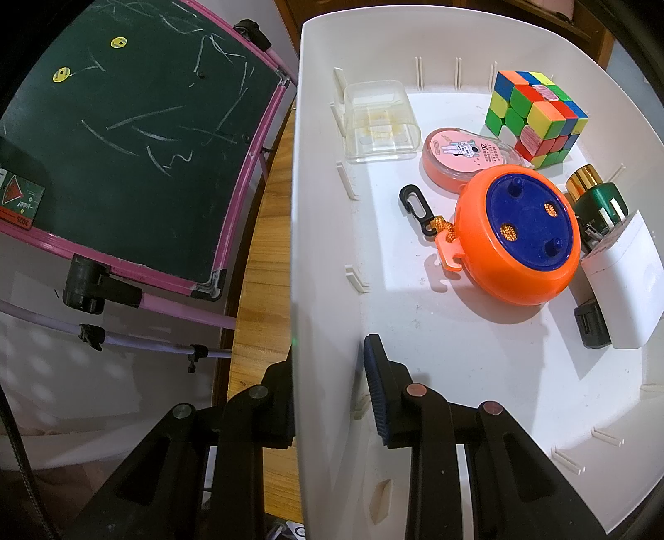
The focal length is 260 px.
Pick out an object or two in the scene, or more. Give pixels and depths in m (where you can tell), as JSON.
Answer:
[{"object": "black clip", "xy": [415, 209], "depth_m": 0.145}, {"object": "white bin", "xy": [324, 207], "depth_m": 0.093}, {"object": "pink tape dispenser", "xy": [461, 158], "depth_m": 0.130}, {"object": "white block", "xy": [623, 283]}, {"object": "colour cube", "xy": [535, 121]}, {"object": "clear plastic box", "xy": [380, 121]}]

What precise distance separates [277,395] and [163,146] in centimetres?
34.6

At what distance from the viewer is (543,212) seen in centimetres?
9.4

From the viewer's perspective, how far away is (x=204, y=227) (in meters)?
0.32

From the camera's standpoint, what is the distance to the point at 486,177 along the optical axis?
0.11 meters

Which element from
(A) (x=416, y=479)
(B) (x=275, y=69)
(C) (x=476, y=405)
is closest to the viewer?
(A) (x=416, y=479)

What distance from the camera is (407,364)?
0.12 metres

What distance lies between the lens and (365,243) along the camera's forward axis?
14.7 cm

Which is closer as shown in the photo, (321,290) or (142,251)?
(321,290)

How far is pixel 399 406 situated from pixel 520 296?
77mm

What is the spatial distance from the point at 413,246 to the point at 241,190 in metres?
0.32

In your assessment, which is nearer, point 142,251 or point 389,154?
point 389,154

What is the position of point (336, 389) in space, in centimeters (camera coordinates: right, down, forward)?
(0.1, 3.9, 8.2)

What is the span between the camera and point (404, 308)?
0.434ft

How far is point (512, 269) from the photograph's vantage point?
3.62 inches

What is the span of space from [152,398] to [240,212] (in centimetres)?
58.9

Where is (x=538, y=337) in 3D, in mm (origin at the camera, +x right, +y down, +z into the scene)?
(118, 34, 108)

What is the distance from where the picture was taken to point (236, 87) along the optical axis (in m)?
0.34
